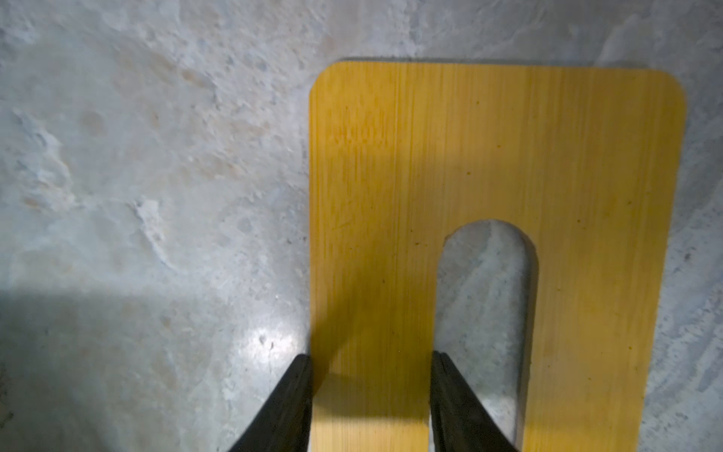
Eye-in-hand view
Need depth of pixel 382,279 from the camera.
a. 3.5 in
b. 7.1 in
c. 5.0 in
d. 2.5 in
a. 3.5 in
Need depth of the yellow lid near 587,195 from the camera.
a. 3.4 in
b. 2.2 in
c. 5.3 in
a. 3.4 in
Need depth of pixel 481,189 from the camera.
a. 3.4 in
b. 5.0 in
a. 3.4 in
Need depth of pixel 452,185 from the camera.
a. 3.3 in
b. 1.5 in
a. 3.3 in
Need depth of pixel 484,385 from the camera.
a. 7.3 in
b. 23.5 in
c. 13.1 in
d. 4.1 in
d. 4.1 in
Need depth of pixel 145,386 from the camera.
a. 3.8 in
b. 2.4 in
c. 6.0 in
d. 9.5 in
a. 3.8 in
